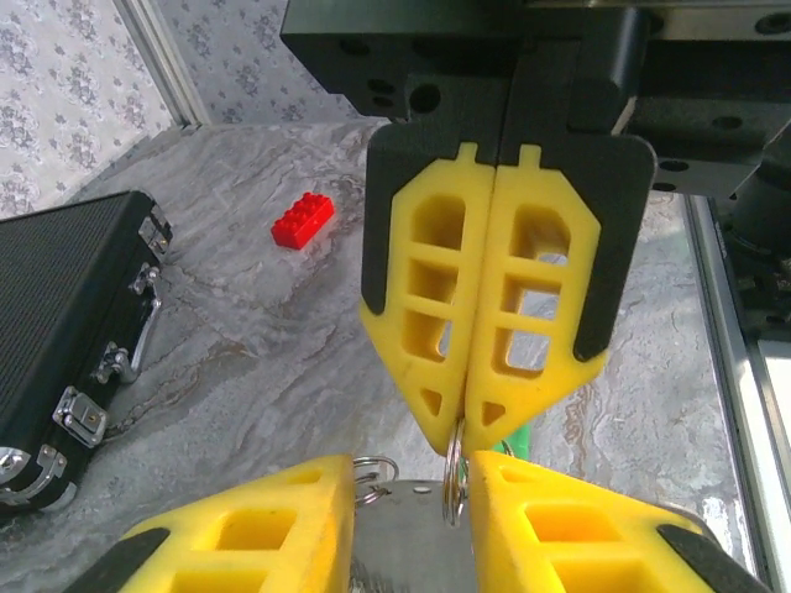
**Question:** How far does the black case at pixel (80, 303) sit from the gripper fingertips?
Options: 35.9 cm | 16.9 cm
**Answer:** 35.9 cm

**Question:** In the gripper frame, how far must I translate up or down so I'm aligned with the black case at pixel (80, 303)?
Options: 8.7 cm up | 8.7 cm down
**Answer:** 8.7 cm down

